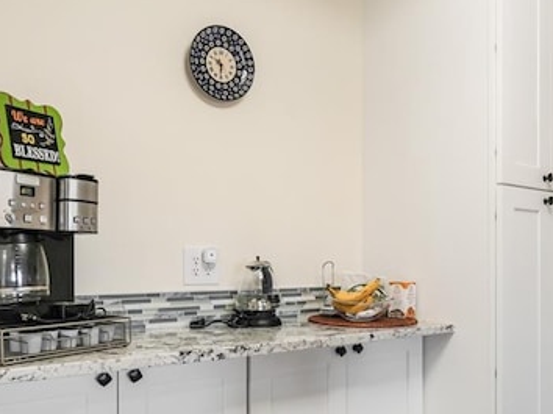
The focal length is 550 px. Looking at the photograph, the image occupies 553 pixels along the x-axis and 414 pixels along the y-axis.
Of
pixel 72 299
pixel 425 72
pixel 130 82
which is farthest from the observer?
pixel 425 72

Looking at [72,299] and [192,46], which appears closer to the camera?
[72,299]

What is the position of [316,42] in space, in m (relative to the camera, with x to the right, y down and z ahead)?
(0.16, -0.66, 2.34)

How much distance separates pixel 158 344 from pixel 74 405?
0.84 ft

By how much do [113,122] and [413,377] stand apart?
141 cm

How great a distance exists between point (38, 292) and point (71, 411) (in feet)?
1.00

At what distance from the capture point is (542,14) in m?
2.09

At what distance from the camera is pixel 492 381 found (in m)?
1.81

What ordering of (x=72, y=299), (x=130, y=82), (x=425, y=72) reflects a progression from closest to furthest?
(x=72, y=299) → (x=130, y=82) → (x=425, y=72)

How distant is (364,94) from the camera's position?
2.44 metres

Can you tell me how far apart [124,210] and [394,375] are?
3.70ft

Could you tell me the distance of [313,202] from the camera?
7.38 feet

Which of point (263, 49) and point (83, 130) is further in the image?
point (263, 49)

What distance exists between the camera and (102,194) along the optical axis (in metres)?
1.74

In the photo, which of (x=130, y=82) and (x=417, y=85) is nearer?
(x=130, y=82)

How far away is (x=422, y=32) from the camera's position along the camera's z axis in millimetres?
2194

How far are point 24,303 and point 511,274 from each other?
153 centimetres

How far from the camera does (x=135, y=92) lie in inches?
72.4

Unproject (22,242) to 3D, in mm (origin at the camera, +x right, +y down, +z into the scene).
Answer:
(-614, 89, 1310)

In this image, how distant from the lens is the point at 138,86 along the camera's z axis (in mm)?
1847

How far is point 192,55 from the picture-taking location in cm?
195

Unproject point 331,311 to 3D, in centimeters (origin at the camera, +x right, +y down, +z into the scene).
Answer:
(22, 42, 215)

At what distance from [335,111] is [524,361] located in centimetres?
122
